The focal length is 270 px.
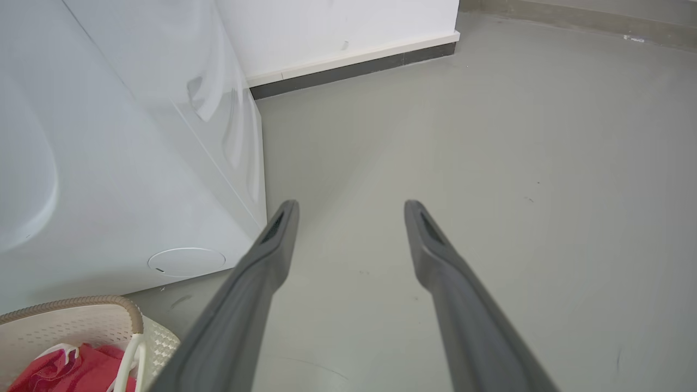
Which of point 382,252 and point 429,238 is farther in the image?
point 382,252

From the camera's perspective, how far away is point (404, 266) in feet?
1.647

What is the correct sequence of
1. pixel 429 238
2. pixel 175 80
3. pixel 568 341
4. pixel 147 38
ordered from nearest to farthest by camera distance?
pixel 429 238 → pixel 147 38 → pixel 175 80 → pixel 568 341

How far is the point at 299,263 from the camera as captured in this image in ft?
1.735

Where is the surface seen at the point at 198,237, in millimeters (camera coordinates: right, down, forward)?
(-221, 67, 400)

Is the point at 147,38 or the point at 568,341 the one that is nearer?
the point at 147,38

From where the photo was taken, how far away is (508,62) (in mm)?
871

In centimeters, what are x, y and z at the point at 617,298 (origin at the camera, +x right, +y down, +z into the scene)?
(45.4, 17.7, 42.6)

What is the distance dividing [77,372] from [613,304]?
34.18 inches

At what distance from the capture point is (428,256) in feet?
0.284

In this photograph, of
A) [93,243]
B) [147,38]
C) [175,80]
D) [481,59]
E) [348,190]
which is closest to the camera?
[147,38]

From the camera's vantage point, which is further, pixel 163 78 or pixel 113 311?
pixel 113 311

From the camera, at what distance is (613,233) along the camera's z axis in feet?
1.617

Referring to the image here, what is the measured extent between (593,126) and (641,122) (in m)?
0.126

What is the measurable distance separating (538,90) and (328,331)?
2.821 feet

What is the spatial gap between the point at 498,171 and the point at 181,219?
63.1cm

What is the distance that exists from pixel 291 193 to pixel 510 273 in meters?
0.477

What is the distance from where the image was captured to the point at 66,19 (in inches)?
6.80

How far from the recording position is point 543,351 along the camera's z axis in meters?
0.396

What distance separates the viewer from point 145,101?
9.50 inches

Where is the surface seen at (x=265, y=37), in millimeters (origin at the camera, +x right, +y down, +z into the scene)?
(-231, -444, 764)

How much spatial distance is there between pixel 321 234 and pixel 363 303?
164 mm

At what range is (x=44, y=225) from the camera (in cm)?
30.7
